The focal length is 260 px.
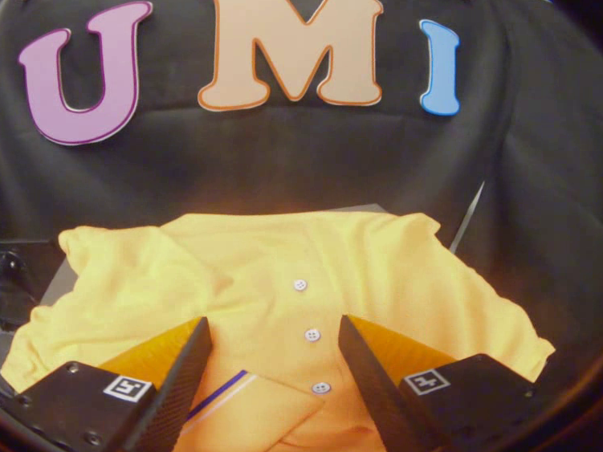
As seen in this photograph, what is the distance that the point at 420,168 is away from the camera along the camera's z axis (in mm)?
588

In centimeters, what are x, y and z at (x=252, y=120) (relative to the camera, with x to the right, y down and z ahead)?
(-8.0, -20.6, 40.8)

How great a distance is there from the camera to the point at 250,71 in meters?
0.347

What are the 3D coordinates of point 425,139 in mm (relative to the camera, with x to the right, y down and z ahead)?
(297, -231, 544)

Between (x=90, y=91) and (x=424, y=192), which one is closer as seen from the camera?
(x=90, y=91)

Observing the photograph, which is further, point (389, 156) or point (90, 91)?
point (389, 156)

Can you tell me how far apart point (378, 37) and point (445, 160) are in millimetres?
392

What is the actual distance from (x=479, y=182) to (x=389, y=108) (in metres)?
0.513

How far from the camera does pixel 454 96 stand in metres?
0.491

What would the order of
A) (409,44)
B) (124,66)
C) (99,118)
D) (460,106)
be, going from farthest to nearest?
(460,106)
(409,44)
(99,118)
(124,66)

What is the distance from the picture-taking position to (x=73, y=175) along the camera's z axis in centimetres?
35.8

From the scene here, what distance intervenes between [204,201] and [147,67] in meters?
0.305

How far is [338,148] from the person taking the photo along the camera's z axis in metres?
0.491

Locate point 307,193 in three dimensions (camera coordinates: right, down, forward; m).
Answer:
(0.012, -0.077, 0.532)

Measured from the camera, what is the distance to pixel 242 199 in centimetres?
49.7

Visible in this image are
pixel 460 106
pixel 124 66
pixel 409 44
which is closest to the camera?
pixel 124 66

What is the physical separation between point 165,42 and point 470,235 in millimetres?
1166

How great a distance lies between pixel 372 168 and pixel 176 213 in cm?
42.3

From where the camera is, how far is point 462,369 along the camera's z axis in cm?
7.1

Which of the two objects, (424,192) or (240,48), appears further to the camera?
(424,192)

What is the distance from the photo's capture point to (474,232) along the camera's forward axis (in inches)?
35.28

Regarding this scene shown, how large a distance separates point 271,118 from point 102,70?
325mm

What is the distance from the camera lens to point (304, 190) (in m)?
0.527
